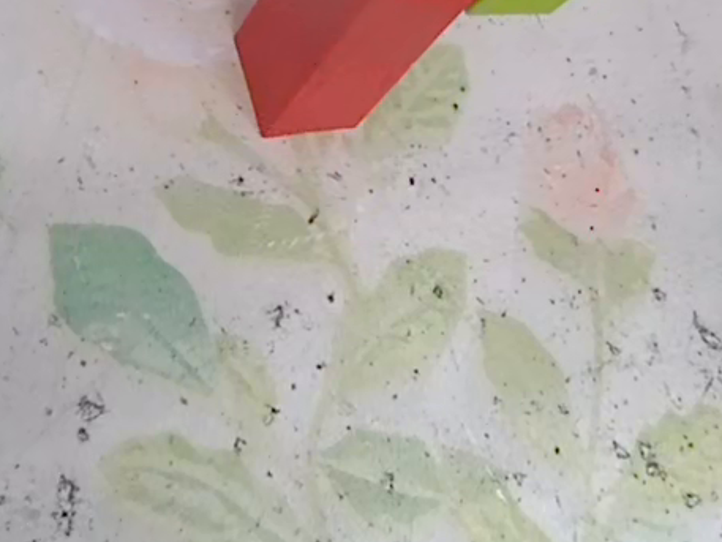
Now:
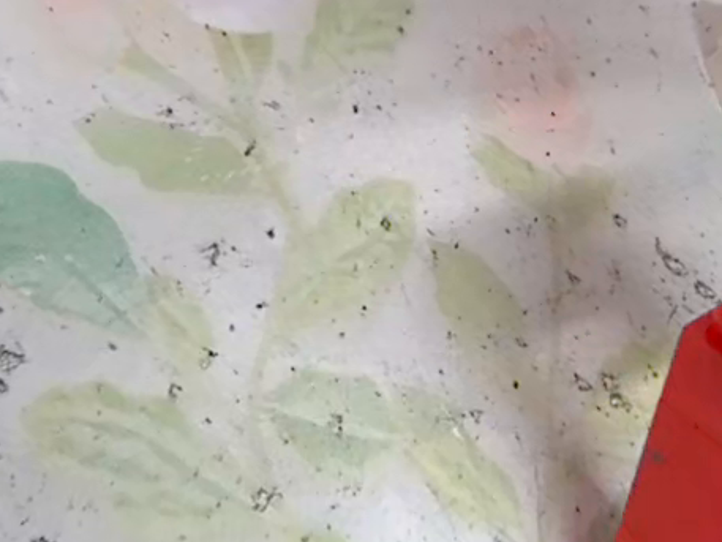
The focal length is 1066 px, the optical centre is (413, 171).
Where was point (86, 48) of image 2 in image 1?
[166, 119]
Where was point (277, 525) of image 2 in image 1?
out of view
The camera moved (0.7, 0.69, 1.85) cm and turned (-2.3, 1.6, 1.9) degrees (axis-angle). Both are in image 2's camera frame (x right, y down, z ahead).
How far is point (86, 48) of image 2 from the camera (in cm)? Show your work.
Match in image 1: (166, 119)
Lens distortion: small, but non-square pixels can throw off triangulation
Depth by eye ≈ 27.7 cm
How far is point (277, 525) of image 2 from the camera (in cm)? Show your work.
Match in image 1: out of view, so can't triangulate
Depth by eye ≈ 25.3 cm
